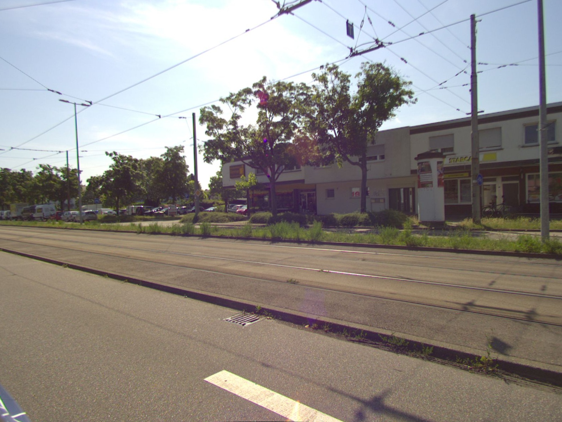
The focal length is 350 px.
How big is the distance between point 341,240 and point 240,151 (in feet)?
56.2

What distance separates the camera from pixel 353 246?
11639 mm

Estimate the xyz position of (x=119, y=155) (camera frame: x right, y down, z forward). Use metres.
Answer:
(-21.98, -7.30, 46.84)

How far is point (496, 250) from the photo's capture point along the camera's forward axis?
9180 mm

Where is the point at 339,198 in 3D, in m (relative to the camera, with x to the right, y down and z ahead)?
(5.60, -1.17, 33.83)

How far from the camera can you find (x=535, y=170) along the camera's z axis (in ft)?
80.4

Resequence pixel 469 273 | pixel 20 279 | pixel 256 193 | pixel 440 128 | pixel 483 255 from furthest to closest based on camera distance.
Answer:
pixel 256 193 → pixel 440 128 → pixel 483 255 → pixel 20 279 → pixel 469 273

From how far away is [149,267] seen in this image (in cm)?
900

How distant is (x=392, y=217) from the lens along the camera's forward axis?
69.7 ft

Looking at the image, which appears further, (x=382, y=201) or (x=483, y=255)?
(x=382, y=201)

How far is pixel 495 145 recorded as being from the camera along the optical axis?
2424 centimetres

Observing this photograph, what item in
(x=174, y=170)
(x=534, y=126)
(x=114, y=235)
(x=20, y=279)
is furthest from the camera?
(x=174, y=170)

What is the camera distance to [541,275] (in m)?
6.75

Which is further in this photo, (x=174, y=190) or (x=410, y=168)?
(x=174, y=190)

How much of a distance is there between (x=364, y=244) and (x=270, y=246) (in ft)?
11.0

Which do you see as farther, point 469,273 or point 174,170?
point 174,170

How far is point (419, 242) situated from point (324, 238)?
3.41 m

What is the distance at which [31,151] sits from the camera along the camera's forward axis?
22.7 m

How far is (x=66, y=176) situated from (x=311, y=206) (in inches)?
1694

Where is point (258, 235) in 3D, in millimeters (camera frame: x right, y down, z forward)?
(-947, 1004, 14541)

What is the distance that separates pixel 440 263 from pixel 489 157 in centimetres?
1976

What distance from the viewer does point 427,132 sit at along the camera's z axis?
26.8 m

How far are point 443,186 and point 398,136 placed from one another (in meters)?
9.05
